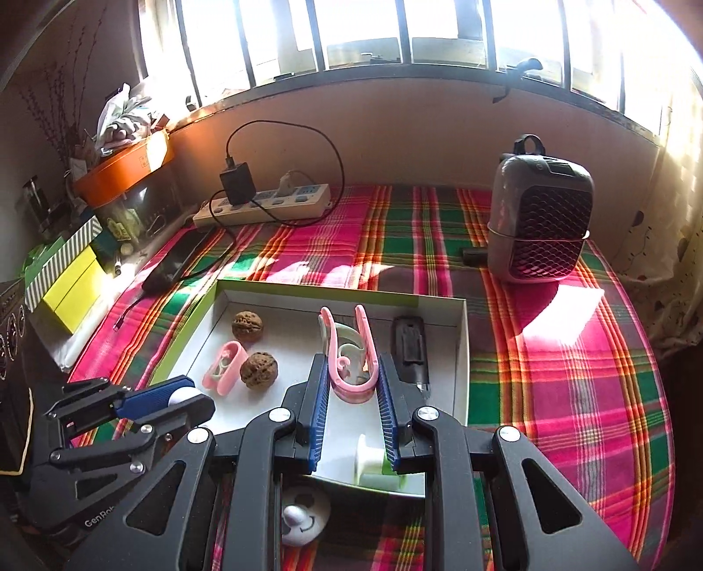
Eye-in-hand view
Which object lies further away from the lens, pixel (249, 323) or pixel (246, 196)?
pixel (246, 196)
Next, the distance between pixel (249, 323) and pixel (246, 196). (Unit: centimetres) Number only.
28.5
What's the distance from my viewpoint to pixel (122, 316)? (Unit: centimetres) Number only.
28.7
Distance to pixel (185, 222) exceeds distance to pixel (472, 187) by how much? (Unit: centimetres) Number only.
7.4
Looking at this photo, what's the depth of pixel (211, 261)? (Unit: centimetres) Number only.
35.6
